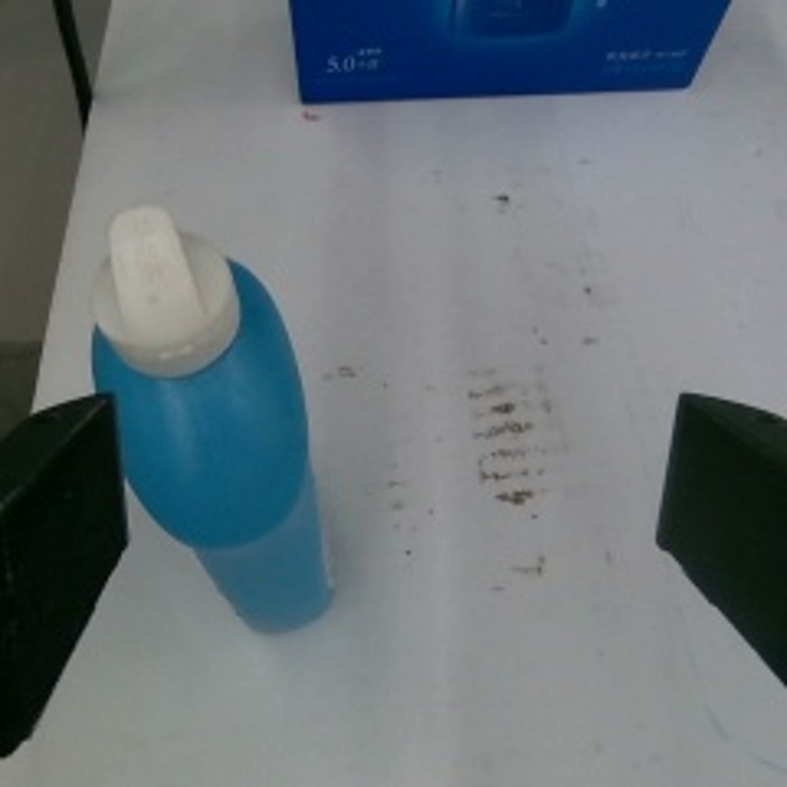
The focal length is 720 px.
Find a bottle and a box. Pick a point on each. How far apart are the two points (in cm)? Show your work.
Bottle: at (195, 365), depth ≈ 16.4 cm
Box: at (378, 47), depth ≈ 41.8 cm
Offset across the image ≈ 20.6 cm
Depth offset = 41.8 - 16.4 = 25.4 cm
Straight-line distance = sqrt(offset across the image^2 + depth offset^2) = sqrt(20.6^2 + 25.4^2) = 32.7 cm
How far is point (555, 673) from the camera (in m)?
0.29
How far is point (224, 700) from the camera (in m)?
0.29
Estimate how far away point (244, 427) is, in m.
0.17
